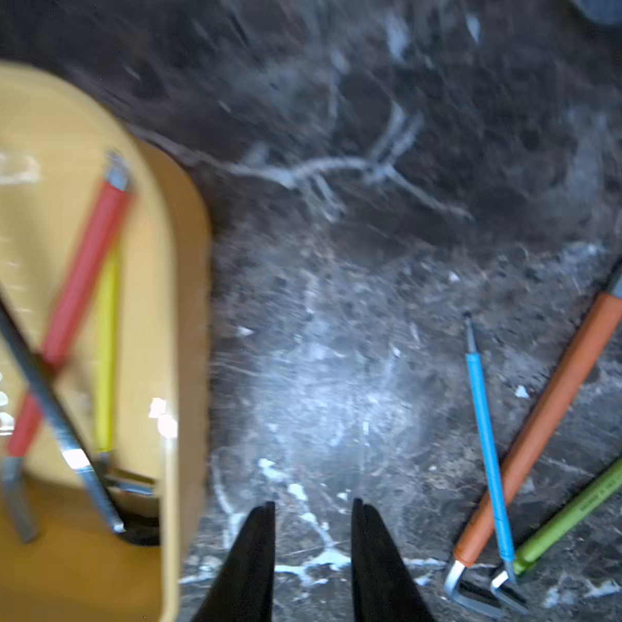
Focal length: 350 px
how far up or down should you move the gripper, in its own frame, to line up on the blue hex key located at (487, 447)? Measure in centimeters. Down 5.7 cm.
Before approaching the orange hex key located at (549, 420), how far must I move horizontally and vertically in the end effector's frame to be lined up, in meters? Right 0.123 m and down 0.037 m.
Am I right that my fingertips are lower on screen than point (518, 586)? No.
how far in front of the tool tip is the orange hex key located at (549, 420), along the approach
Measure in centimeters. 7.7 cm.
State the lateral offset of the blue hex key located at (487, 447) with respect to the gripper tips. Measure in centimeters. Right 9.7 cm.
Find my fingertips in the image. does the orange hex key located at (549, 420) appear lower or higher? Higher.
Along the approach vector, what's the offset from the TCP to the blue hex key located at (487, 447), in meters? 0.079 m.
